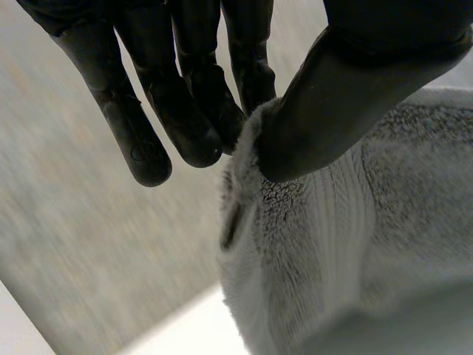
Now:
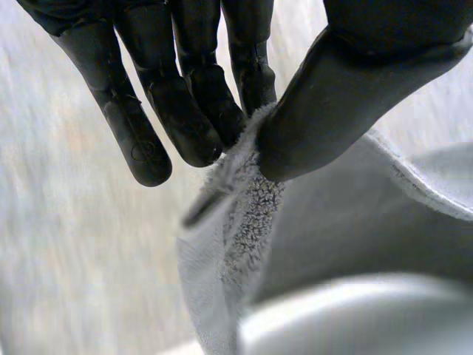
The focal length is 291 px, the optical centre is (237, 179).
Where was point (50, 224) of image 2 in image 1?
[52, 241]
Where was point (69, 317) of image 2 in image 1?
[90, 307]
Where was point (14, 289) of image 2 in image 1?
[40, 297]
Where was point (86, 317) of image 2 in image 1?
[103, 304]
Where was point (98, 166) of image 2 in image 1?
[77, 186]
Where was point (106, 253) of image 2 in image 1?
[104, 252]
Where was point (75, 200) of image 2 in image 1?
[67, 218]
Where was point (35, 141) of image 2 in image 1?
[18, 179]
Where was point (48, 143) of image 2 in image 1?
[30, 177]
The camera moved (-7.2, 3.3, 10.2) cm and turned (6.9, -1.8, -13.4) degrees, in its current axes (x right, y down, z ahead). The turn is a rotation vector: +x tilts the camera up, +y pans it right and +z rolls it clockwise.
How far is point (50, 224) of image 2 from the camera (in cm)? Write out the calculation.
In image 1: (52, 241)
Lens distortion: small
With the camera's turn undone = (52, 241) rotated by (-6.9, 1.8, 13.4) degrees = (47, 232)
Shift in y = 232 - 224 = 8 px, too small to triangulate
Estimated depth ≈ 47.2 cm
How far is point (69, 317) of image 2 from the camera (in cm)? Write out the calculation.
In image 1: (90, 307)
Lens distortion: small
With the camera's turn undone = (90, 307) rotated by (-6.9, 1.8, 13.4) degrees = (63, 309)
Shift in y = 309 - 317 = -8 px, too small to triangulate
Estimated depth ≈ 47.3 cm
